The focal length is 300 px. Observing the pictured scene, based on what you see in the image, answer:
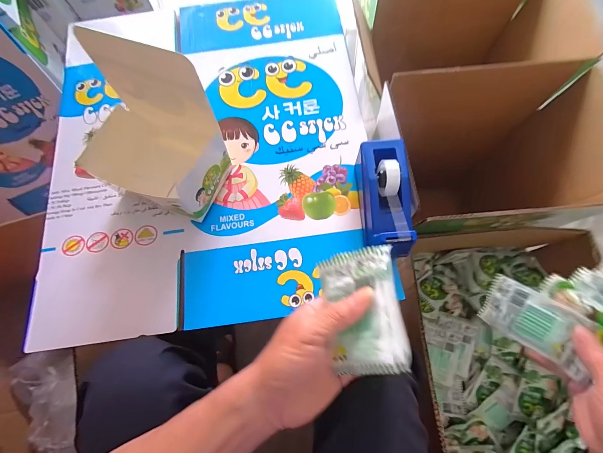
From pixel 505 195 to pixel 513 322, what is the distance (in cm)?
37.4

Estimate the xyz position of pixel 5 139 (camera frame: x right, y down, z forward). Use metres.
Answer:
(-0.789, -0.231, 0.822)

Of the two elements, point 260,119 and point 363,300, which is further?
point 260,119

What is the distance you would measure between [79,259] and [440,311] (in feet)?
2.065

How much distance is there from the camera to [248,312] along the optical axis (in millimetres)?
403

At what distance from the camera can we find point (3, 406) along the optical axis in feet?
1.805

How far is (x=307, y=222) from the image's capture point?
0.449m

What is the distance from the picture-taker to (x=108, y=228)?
45.8 centimetres

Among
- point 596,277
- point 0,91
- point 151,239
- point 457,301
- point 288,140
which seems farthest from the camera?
point 0,91

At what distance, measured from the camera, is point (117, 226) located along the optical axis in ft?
1.529

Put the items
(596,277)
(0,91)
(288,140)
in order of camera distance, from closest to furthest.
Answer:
(596,277)
(288,140)
(0,91)

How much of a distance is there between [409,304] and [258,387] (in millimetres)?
287

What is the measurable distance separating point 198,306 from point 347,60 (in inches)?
18.90

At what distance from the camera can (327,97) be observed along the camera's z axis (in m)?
0.521

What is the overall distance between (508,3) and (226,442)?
0.873 metres

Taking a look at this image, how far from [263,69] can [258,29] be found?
0.307ft

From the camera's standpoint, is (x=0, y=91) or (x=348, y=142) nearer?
(x=348, y=142)

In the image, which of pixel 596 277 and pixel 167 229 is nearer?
pixel 596 277

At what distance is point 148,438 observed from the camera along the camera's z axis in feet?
0.853

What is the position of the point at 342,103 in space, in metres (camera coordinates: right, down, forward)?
(0.070, -0.209, 0.514)

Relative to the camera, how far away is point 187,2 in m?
1.332

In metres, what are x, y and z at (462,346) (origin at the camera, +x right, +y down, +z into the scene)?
(0.298, 0.221, 0.550)

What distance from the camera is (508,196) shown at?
2.044ft
